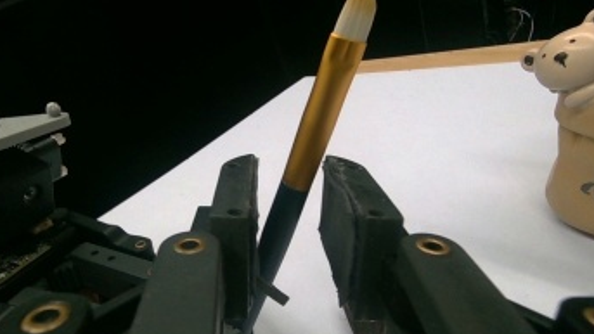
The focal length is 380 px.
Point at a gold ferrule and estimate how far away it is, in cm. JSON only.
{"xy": [343, 51], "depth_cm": 7.6}
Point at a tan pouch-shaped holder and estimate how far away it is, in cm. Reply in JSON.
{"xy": [589, 175], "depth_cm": 16.6}
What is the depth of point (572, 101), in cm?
15.7
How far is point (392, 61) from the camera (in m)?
0.57
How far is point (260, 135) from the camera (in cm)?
49.0
